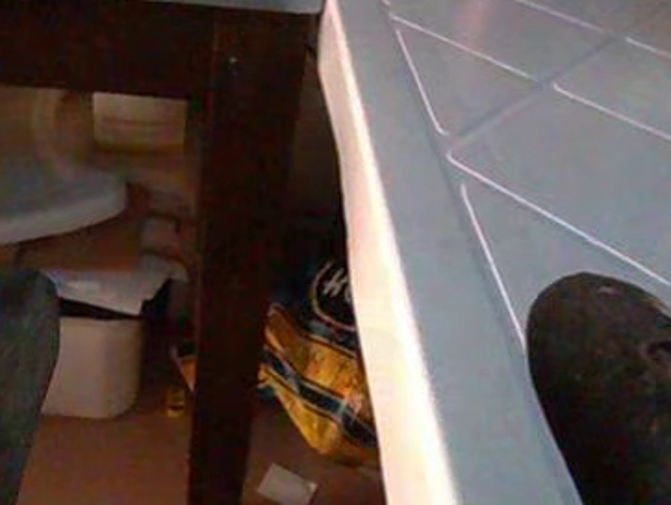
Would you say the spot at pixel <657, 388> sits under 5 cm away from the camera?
No.
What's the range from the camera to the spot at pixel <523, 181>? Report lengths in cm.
Approximately 28.0 cm.
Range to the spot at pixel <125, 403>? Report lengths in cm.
Approximately 96.1 cm.
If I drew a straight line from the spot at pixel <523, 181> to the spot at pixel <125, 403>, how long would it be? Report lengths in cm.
Approximately 79.5 cm.
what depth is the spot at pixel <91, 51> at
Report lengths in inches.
Approximately 17.7 in.
